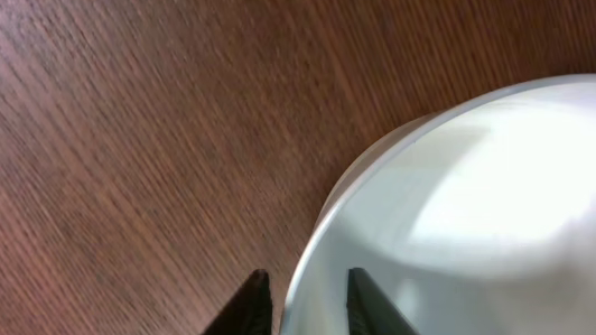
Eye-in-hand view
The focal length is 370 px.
Query: How far are the point at (410, 313) and the point at (86, 121) from each other?
1. 12.2 centimetres
2. 30.1 centimetres
3. 47.3 centimetres
4. 19.1 centimetres
Result: 1. 12.2 centimetres
Query: What's the length of the vector from the point at (82, 275) to the point at (37, 76)?
1. 6.5 centimetres
2. 9.1 centimetres
Result: 1. 6.5 centimetres
Query: From the viewpoint of this shot, is the point at (86, 121) under 20 centimetres away?
1. No
2. Yes
Result: 2. Yes
Query: Quick one: depth of the point at (342, 112)?
1. 11.4 centimetres
2. 19.6 centimetres
Result: 1. 11.4 centimetres
Query: Guess how far the point at (82, 275) is from the lens.
1. 12.5 centimetres
2. 40.8 centimetres
3. 22.6 centimetres
4. 73.6 centimetres
Result: 1. 12.5 centimetres
Query: The point at (37, 76) — depth?
1. 5.6 centimetres
2. 1.5 centimetres
3. 2.9 centimetres
4. 10.9 centimetres
Result: 4. 10.9 centimetres
Query: What's the spatial distance between the point at (342, 112) and the point at (517, 56)?
1. 5.9 centimetres
2. 3.0 centimetres
Result: 1. 5.9 centimetres
Query: The point at (27, 150) — depth?
1. 5.6 centimetres
2. 23.5 centimetres
3. 11.4 centimetres
4. 48.3 centimetres
Result: 3. 11.4 centimetres
